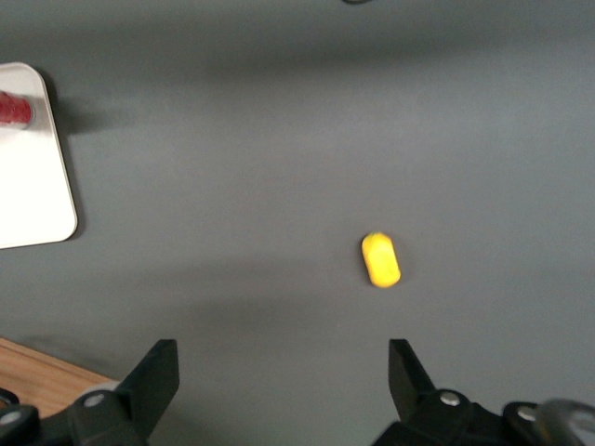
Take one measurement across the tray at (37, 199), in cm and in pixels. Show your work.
Actual size ≈ 26.0 cm
Opposite edges: (39, 73), (39, 243)
Size in the image = 243 − 73 = 170 px
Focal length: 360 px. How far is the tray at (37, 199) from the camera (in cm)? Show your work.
Depth = focal length × actual size ÷ size in the image = 360 × 26.0 ÷ 170 = 55.1 cm
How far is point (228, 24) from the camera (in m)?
0.505
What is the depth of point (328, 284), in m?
0.559
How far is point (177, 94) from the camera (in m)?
0.523
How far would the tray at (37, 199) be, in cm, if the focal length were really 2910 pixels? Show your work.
Depth = focal length × actual size ÷ size in the image = 2910 × 26.0 ÷ 170 = 445.1 cm
